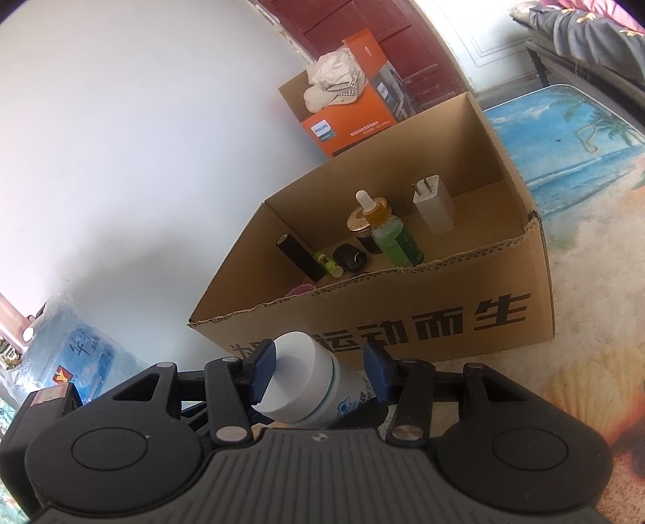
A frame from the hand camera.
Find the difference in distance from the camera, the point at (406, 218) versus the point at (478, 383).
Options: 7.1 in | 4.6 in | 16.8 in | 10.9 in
10.9 in
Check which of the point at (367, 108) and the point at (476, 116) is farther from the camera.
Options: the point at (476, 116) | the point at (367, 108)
the point at (367, 108)
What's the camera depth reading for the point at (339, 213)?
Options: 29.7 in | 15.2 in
15.2 in
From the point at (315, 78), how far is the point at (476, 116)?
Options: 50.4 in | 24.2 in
50.4 in
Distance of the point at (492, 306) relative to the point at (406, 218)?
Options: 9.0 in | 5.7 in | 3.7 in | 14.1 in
9.0 in
